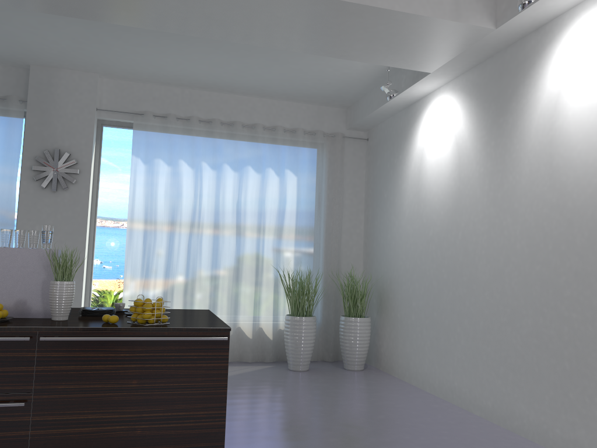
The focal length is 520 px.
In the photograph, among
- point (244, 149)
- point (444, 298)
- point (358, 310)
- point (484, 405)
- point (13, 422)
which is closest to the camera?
point (13, 422)

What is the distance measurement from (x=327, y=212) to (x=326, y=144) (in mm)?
950

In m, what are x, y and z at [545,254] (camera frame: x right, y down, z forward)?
(1.86, 0.23, 3.88)

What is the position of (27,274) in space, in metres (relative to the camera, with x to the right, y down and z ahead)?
(-1.75, 0.33, 3.34)

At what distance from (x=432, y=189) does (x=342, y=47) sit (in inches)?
72.6

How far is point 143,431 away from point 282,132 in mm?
4657

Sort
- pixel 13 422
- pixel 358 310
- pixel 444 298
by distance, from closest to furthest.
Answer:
pixel 13 422
pixel 444 298
pixel 358 310

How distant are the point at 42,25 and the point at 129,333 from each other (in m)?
3.60

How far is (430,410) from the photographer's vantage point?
4677 mm

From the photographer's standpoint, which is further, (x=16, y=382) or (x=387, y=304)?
(x=387, y=304)

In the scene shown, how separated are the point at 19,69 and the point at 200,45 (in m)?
2.46

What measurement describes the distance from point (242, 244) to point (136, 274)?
136 centimetres

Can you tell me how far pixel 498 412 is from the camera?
4.29 metres

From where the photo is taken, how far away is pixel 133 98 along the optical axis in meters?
6.54

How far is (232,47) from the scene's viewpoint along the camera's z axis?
5395 millimetres

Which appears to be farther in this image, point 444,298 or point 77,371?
point 444,298

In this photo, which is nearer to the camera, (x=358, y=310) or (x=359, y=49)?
(x=359, y=49)

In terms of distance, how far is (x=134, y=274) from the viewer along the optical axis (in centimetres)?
632

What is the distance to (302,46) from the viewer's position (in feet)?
15.1

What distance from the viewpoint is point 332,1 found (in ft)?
12.5

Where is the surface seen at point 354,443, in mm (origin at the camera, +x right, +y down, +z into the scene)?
(403, 1574, 3707)

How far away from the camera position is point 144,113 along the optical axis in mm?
6475

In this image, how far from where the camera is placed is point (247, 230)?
677 cm
